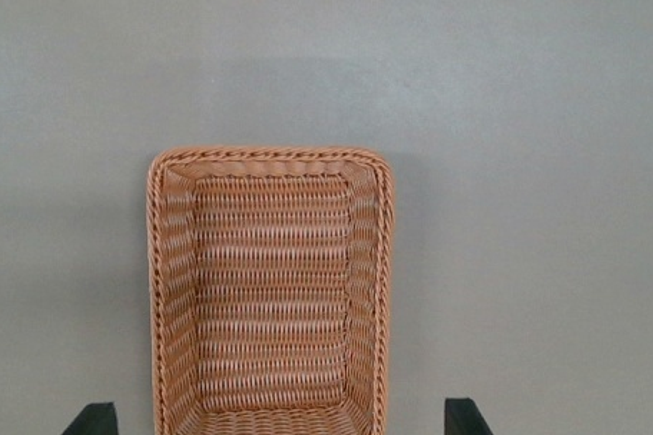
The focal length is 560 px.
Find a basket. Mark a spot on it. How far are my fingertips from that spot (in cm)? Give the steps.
Where the fingertips would meet: pixel (282, 410), depth ≈ 16.4 cm
Basket: pixel (272, 238), depth ≈ 61.4 cm
Ahead = object depth − fingertip depth = 61.4 − 16.4 = 45.0 cm
Right of the fingertips ≈ -4.0 cm
Down from the fingertips ≈ -2.7 cm
Total distance = √(ahead² + right² + down²) = √(45.0² + (-4.0)² + (-2.7)²) = 45.3 cm
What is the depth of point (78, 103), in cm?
59.1
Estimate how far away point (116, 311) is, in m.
0.62
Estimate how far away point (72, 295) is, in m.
0.62
